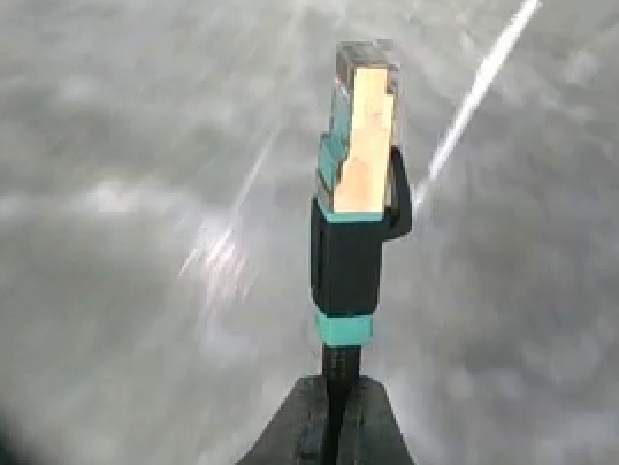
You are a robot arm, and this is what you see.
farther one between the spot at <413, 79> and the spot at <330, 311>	The spot at <413, 79>
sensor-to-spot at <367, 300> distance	132 mm
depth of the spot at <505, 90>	198 mm
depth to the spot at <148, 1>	207 mm
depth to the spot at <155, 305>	223 mm
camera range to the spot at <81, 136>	217 mm
